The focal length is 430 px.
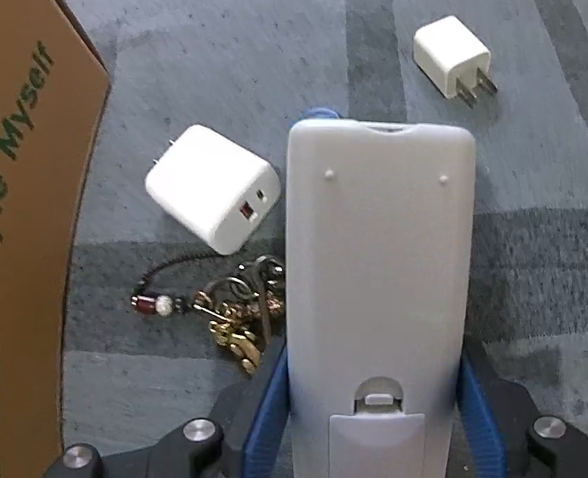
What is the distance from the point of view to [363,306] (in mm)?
96

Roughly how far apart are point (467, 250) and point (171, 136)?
0.17 m

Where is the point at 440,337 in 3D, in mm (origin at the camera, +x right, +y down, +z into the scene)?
(34, 24, 95)

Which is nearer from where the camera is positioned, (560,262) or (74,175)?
(560,262)

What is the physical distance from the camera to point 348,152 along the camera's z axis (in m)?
0.09

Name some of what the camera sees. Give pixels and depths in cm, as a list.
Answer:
- white remote control (378, 303): 9.6 cm
- large white charger (211, 188): 17.7 cm
- small white plug (452, 57): 17.6 cm

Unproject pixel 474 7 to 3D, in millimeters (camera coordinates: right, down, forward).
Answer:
(101, -138, 209)

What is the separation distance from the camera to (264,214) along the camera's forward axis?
0.617ft

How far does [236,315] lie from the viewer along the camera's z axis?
0.17m

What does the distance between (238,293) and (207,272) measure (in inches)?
0.70

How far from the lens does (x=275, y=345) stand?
11.4 cm

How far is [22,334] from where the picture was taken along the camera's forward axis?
0.16 m

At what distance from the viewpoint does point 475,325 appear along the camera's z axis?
148 millimetres

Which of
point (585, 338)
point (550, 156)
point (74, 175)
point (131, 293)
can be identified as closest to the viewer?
point (585, 338)

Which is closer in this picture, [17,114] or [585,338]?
[585,338]

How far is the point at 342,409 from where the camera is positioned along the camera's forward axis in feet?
0.33

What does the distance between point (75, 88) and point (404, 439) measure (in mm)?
235

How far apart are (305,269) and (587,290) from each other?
120mm
